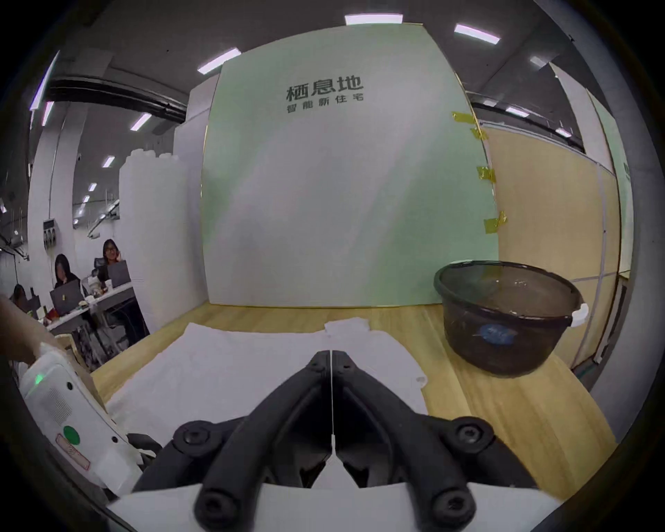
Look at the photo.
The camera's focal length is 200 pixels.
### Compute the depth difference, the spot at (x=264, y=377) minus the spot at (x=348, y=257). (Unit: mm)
-288

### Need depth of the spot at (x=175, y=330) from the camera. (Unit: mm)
521

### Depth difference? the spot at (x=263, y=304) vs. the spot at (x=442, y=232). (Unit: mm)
140

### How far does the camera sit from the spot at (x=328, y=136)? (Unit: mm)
589

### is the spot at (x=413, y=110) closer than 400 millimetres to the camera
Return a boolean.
false

